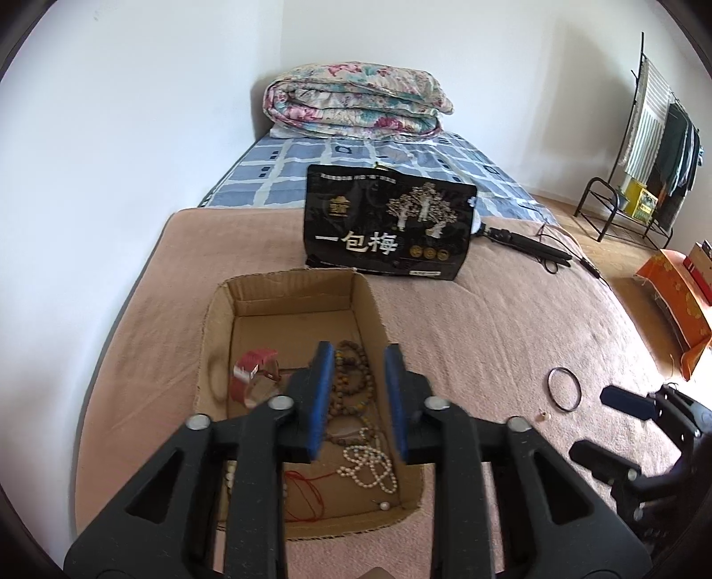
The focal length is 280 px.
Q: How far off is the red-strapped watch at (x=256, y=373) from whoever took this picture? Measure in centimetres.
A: ~23.0 cm
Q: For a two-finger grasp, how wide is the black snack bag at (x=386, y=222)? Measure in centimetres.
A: ~14.6 cm
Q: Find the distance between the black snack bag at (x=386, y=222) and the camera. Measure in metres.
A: ~0.366 m
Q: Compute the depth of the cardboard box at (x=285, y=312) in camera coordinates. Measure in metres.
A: ~0.331 m
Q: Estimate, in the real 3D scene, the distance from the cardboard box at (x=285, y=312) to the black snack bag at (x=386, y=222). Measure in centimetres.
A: ~17.9 cm
